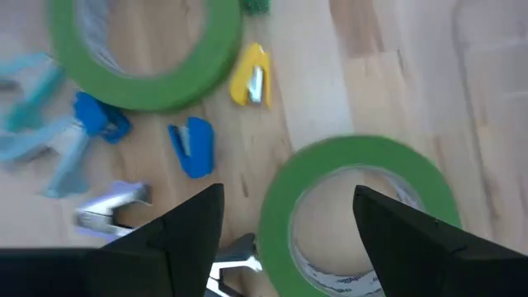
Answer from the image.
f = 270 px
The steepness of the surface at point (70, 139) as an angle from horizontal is 14 deg.
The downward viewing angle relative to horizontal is 86 deg.
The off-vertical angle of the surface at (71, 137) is 76 deg.
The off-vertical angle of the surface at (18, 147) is 62 deg.
